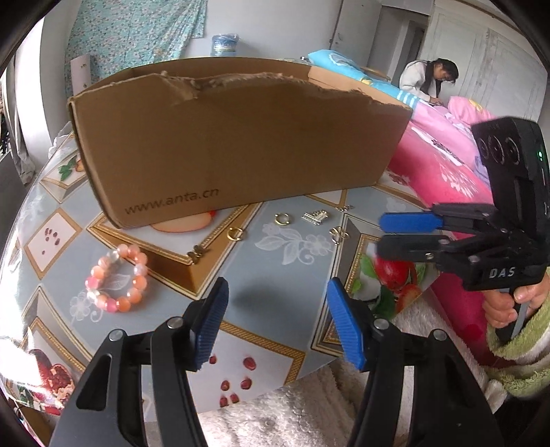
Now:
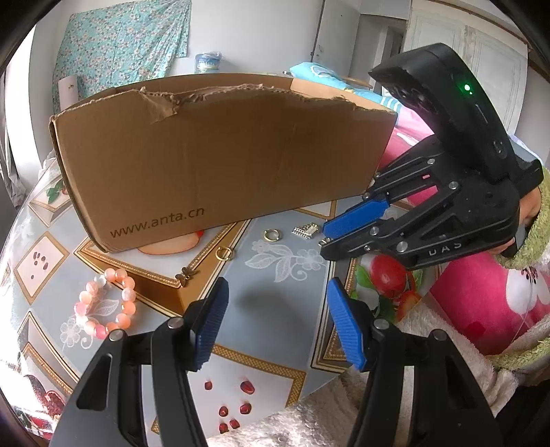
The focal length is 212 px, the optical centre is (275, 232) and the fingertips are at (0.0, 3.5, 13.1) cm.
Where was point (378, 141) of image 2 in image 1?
[392, 135]
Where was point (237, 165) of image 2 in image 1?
[254, 151]
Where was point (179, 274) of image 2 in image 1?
[190, 252]
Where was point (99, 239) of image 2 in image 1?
[113, 215]
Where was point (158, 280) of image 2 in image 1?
[170, 256]
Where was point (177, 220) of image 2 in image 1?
[191, 199]
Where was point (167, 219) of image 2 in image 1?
[182, 198]
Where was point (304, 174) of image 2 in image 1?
[317, 163]
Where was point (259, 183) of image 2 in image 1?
[273, 169]
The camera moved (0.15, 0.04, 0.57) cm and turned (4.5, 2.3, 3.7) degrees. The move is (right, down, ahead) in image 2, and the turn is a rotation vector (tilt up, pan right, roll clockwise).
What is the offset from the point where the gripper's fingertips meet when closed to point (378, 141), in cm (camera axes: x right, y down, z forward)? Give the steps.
Same point in image 1: (392, 135)
Lens distortion: too large to triangulate
Estimated depth ≈ 18.9 cm
Right of the camera ≈ 10.9 cm
Down from the camera ≈ -9.6 cm
Offset = (right, down, depth) − fingertips = (10.9, -9.6, 18.9) − (0.0, 3.5, 13.1) = (10.9, -13.1, 5.8) cm
Between the fingers? no
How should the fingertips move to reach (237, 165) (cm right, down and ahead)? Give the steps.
Same point in image 1: (254, 151)
Lens distortion: small
With the camera's turn undone = (254, 151) rotated by (-4.5, -2.3, -3.7) degrees = (241, 171)
Parallax in y = 171 − 165 = 6 px, too small to triangulate
Estimated depth ≈ 13.5 cm
Right of the camera ≈ -2.5 cm
Down from the camera ≈ -4.5 cm
Offset = (right, down, depth) − fingertips = (-2.5, -4.5, 13.5) − (0.0, 3.5, 13.1) = (-2.5, -8.0, 0.4) cm
Between the fingers? no
